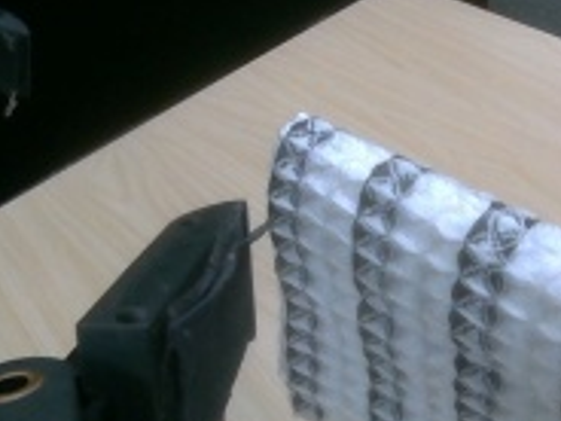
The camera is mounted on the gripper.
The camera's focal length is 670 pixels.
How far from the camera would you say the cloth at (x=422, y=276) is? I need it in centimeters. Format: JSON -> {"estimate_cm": 17.8}
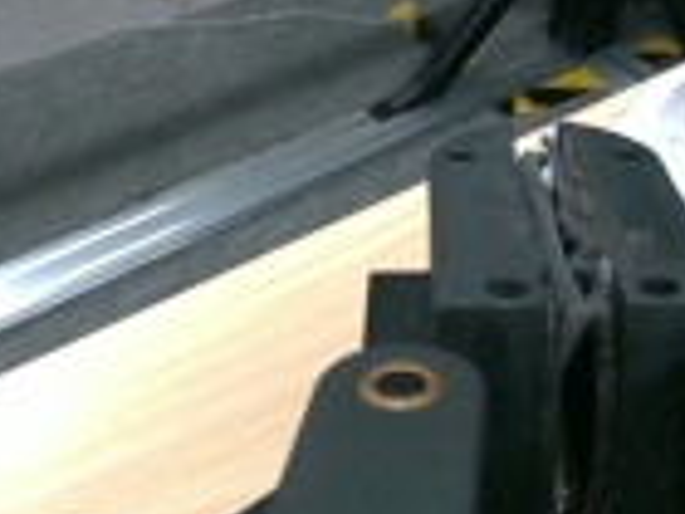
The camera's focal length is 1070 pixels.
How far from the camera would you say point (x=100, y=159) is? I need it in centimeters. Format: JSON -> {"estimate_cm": 145.3}
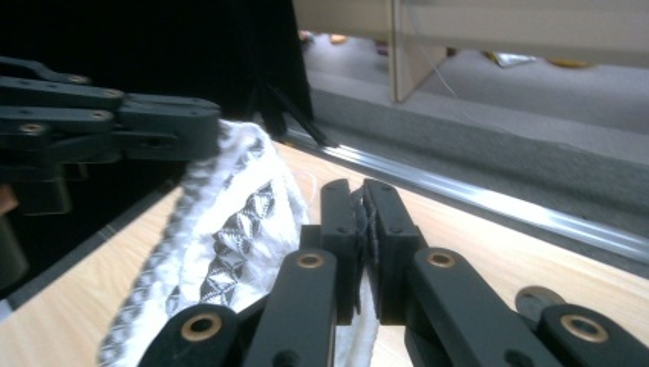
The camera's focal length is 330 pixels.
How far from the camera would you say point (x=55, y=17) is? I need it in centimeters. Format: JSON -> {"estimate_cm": 87.5}
